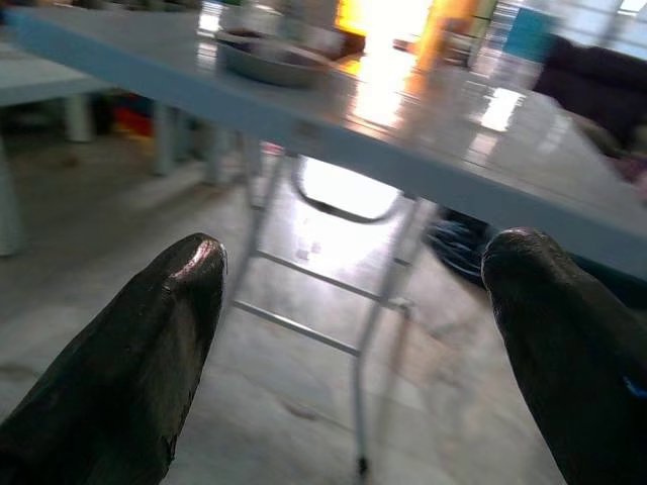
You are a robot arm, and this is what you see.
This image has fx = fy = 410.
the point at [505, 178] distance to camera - 41.2 cm.
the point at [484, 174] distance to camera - 40.7 cm.
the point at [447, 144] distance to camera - 45.4 cm.
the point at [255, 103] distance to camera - 42.9 cm.
